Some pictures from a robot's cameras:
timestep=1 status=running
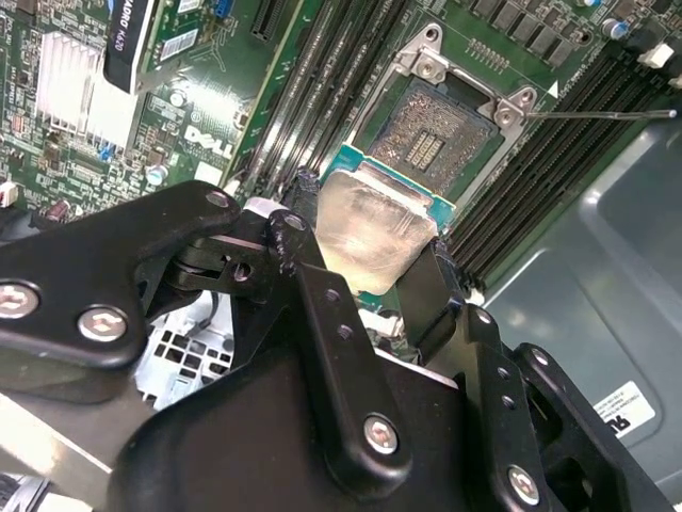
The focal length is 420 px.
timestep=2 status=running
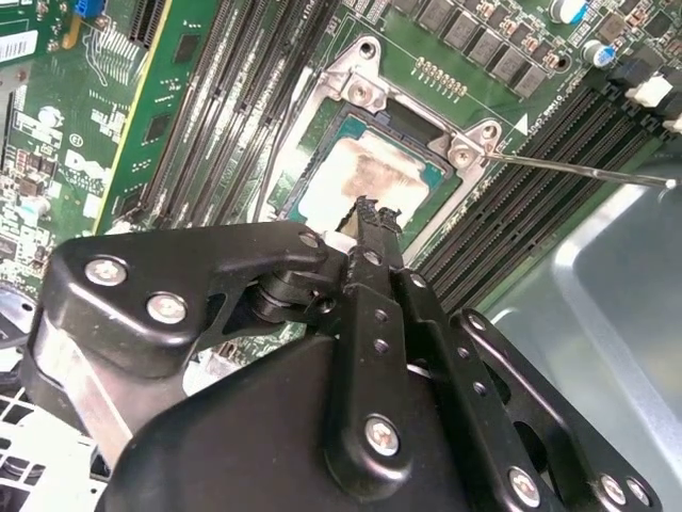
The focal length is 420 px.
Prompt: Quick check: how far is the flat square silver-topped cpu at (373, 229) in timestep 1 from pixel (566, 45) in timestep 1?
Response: The distance is about 129 mm.

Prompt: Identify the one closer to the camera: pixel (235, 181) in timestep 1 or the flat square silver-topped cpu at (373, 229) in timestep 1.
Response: The closer one is the flat square silver-topped cpu at (373, 229) in timestep 1.

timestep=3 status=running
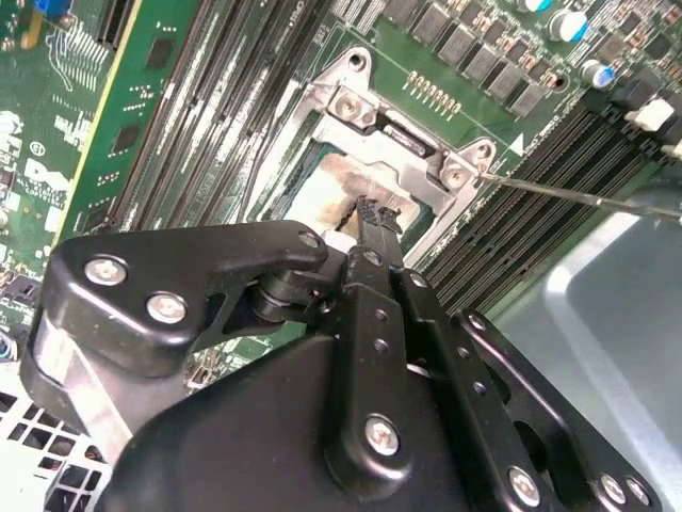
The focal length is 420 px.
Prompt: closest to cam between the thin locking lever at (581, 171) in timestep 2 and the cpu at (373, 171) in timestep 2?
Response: Should be the thin locking lever.

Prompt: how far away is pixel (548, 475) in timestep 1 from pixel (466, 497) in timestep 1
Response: It comes to 38 mm.

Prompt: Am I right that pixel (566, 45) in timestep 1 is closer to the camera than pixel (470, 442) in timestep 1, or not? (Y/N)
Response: N

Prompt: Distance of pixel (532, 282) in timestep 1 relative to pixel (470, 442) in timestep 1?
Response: Estimated: 189 mm.

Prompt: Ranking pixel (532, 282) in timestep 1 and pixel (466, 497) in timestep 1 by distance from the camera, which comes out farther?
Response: Pixel (532, 282) in timestep 1 sits farther back.

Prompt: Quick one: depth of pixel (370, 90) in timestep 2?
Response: Roughly 150 mm from the viewpoint.

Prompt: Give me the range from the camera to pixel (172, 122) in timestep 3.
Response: 145 mm, roughly.

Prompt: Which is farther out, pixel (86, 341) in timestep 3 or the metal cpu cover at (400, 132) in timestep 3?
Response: The metal cpu cover at (400, 132) in timestep 3 is more distant.

